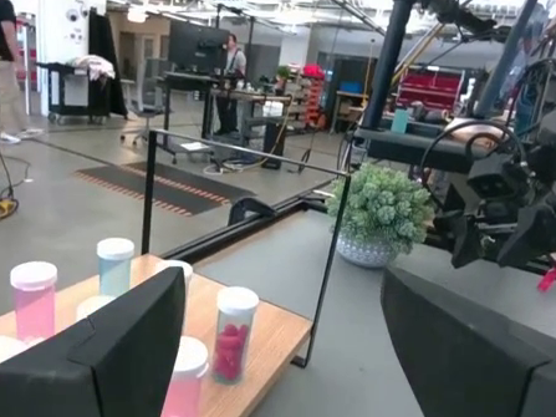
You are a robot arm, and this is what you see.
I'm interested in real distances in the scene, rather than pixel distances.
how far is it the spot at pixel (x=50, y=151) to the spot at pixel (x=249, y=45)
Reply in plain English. About 2.15 m.
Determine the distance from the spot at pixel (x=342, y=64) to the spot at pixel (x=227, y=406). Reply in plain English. My estimate is 3.92 m.
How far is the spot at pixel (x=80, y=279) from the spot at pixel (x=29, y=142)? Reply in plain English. Just about 2.18 m.
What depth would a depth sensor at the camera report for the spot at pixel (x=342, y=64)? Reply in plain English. Depth: 3.83 m.
